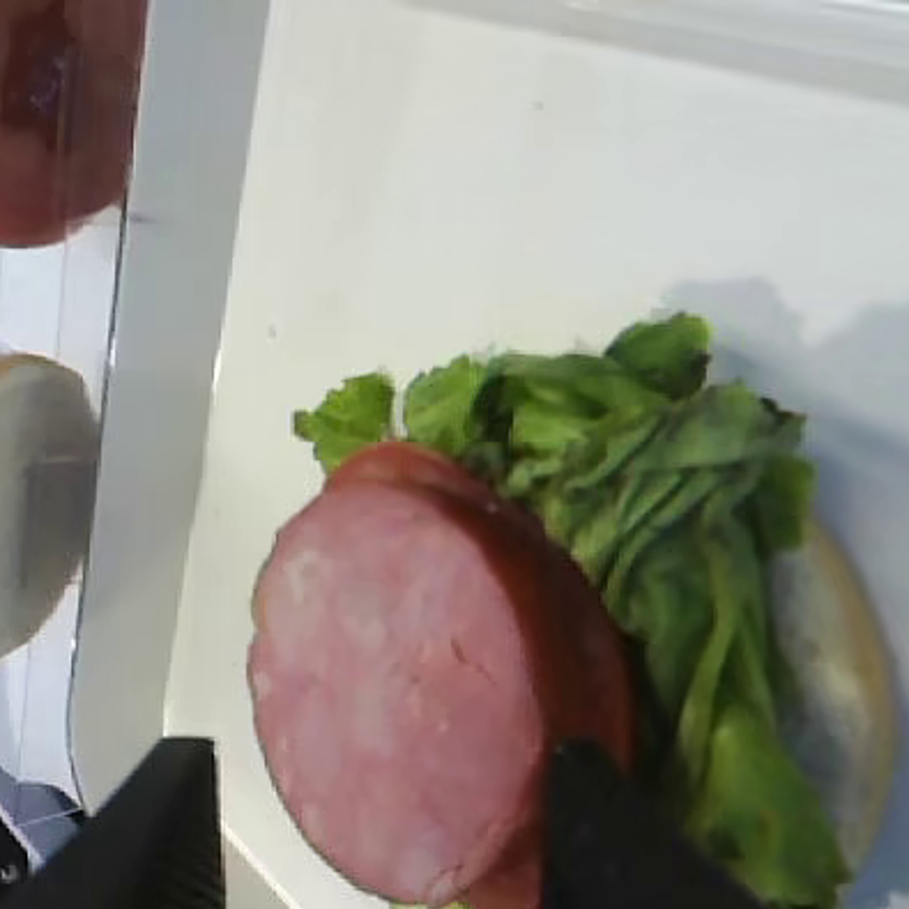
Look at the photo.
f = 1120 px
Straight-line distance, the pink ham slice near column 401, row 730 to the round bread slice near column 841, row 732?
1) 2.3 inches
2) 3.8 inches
1) 2.3 inches
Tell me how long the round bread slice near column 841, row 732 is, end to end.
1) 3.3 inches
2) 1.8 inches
2) 1.8 inches
